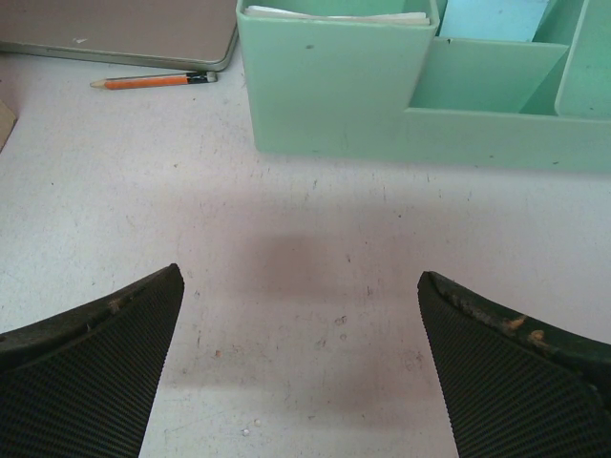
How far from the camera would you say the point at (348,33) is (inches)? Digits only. 6.3
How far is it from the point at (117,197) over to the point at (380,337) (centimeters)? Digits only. 16.6
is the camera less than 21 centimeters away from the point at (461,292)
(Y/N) Y
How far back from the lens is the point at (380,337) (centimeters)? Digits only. 18.7
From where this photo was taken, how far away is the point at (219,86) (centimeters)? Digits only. 26.2
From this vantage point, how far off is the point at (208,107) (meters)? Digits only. 0.253
